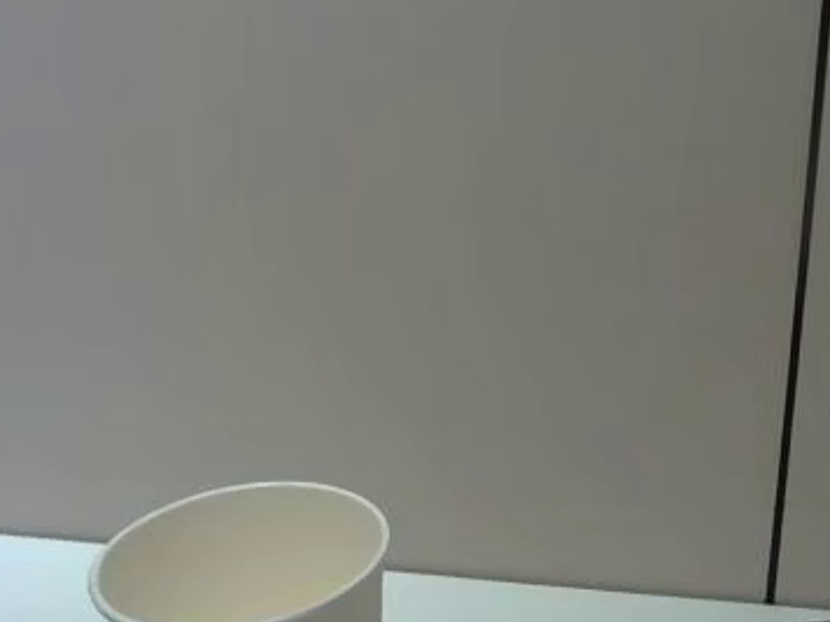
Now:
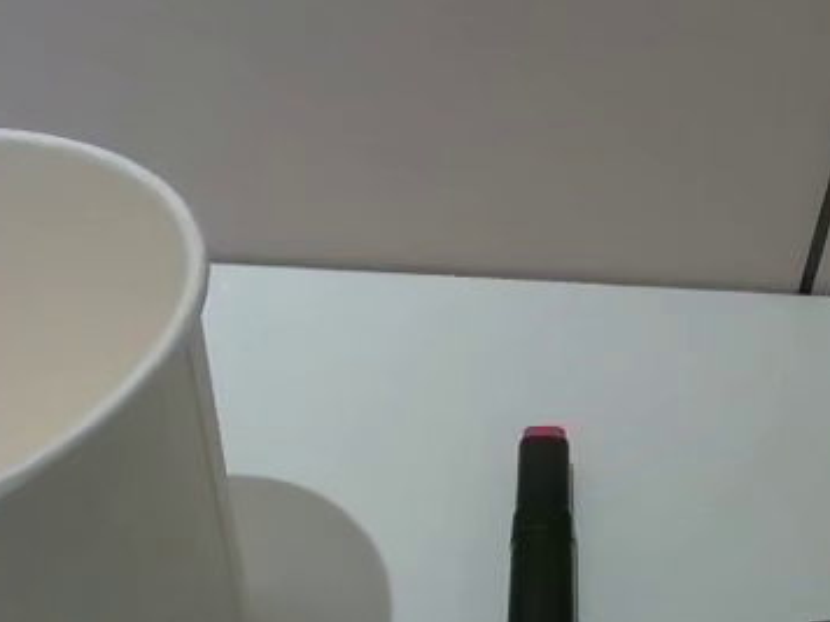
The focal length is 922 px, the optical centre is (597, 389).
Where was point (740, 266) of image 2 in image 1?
[721, 581]
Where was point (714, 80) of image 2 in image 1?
[690, 458]
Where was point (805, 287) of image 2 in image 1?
[769, 598]
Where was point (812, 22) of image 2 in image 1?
[745, 426]
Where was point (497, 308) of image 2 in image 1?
[554, 602]
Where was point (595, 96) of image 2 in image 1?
[617, 467]
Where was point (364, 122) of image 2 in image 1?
[478, 479]
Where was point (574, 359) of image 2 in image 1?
out of view
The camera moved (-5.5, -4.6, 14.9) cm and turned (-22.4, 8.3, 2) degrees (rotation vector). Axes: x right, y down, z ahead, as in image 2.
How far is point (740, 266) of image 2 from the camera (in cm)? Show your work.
Same point in image 1: (721, 581)
Lens distortion: small
Corrected for the turn = (721, 581) rotated by (22.4, -8.3, -2) degrees = (585, 213)
Parallax in x = 585 - 740 = -155 px
Pixels from centre = 585 - 597 = -12 px
Depth = (focal length · move right - pixels from centre · move ahead) / parallax = (922 · (-5.5) - (-12) · 14.9) / (-155) = (-5071 - (-178.8)) / (-155) = -4892.2 / (-155) = 31.6 cm
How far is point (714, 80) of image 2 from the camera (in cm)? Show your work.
Same point in image 1: (690, 458)
Lens distortion: small
Corrected for the turn = (690, 458) rotated by (22.4, -8.3, -2) degrees = (552, 86)
Parallax in x = 552 - 714 = -162 px
Pixels from centre = 552 - 597 = -45 px
Depth = (focal length · move right - pixels from centre · move ahead) / parallax = (922 · (-5.5) - (-45) · 14.9) / (-162) = (-5071 - (-670.5)) / (-162) = -4400.5 / (-162) = 27.2 cm
